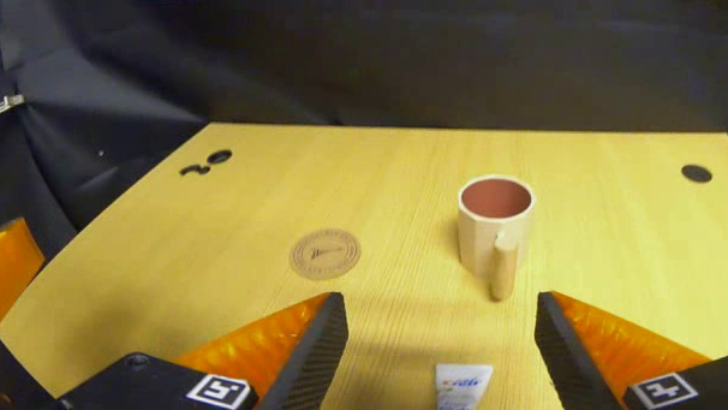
Question: Depth of pixel (439, 253) from the viewer, in centimeters? Answer in JSON.
Answer: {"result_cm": 45.2}

Question: Determine whether pixel (591, 90) or pixel (388, 292) is closer to the camera. Answer in JSON.
Answer: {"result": "pixel (388, 292)"}

Question: is pixel (615, 213) closer than 33 cm to the camera
Answer in JSON.
Answer: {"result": false}

Question: Could you work out the distance between pixel (615, 213) and pixel (388, 292), in centimeters? Answer in JSON.
Answer: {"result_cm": 31.0}

Question: Need depth of pixel (411, 22) from the camera. I need it in centimeters. Answer in JSON.
Answer: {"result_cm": 50.4}

